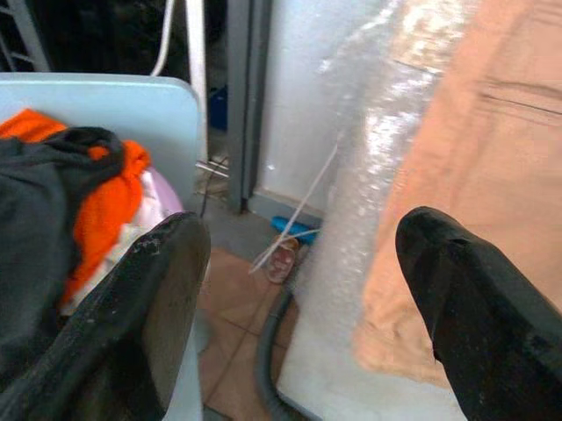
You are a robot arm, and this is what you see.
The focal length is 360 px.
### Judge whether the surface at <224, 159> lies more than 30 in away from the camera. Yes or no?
yes

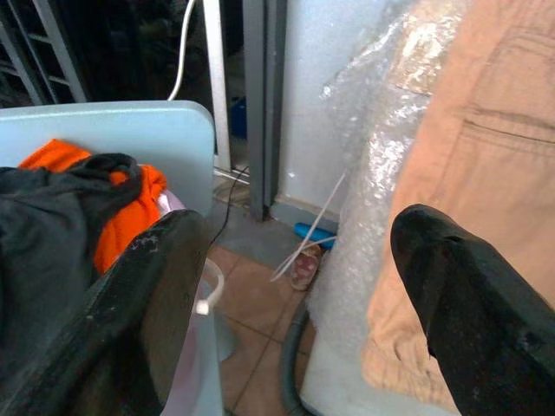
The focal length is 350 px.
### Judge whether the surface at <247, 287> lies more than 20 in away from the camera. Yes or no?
yes

